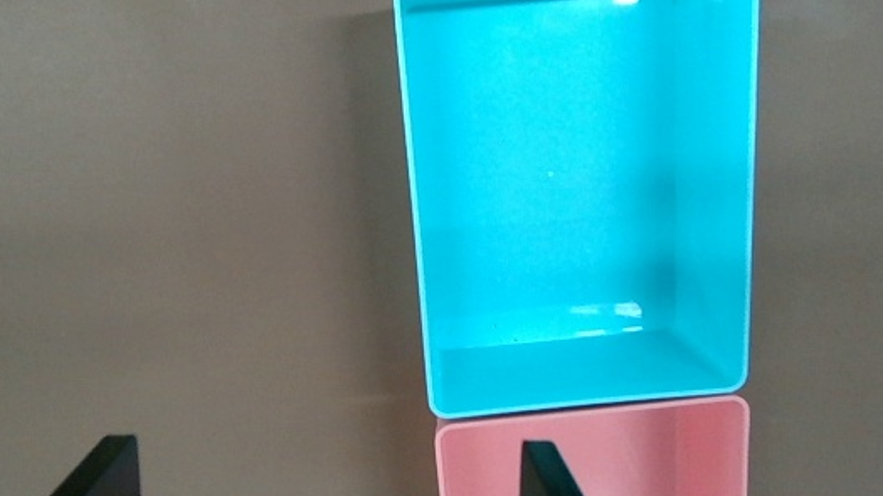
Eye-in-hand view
In this wrist-cam shot, is the blue bin at column 576, row 148 on the left or the right side of the fingers?
Right.

Robot self-check: advance 16 centimetres in gripper direction; still short of the blue bin at column 576, row 148?
Yes.

